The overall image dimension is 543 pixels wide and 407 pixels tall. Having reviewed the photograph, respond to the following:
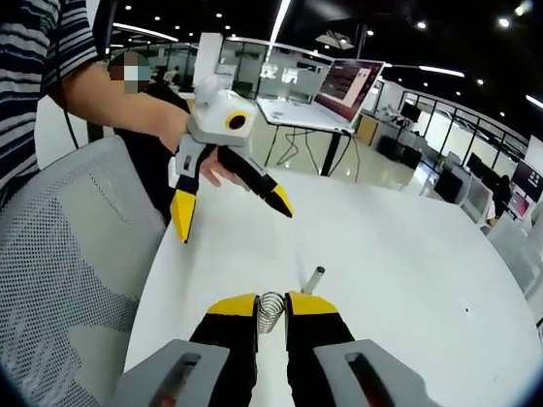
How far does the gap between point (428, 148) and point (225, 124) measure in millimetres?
5707

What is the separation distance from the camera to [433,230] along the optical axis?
488 mm

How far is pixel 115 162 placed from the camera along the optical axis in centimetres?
21.3

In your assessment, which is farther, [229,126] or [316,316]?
[229,126]

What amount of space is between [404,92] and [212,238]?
6530 millimetres

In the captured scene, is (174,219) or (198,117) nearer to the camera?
(174,219)

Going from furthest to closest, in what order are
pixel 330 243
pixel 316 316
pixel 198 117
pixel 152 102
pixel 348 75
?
pixel 348 75
pixel 330 243
pixel 152 102
pixel 198 117
pixel 316 316

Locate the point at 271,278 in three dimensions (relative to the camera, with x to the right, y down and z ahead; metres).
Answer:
(0.001, 0.105, 0.276)

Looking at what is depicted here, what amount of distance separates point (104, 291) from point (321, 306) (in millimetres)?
239

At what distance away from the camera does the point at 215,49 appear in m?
3.95

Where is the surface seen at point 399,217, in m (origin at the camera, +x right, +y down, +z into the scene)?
(0.360, 0.038, 0.500)

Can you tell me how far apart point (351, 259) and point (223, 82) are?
0.34 meters

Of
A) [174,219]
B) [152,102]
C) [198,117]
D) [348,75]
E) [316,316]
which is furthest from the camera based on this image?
[348,75]

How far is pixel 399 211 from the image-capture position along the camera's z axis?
1.735 ft

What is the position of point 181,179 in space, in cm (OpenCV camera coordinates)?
(-9.3, -2.5, 19.9)

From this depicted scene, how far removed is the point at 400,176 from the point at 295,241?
398.4 centimetres

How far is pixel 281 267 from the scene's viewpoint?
0.30 metres

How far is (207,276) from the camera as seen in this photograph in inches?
10.06

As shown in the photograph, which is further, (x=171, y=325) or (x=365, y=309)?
(x=365, y=309)

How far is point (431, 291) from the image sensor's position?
0.29 meters

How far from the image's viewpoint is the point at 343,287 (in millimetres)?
282

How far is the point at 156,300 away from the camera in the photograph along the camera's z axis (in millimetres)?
204

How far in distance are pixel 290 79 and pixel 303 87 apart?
39.4 centimetres
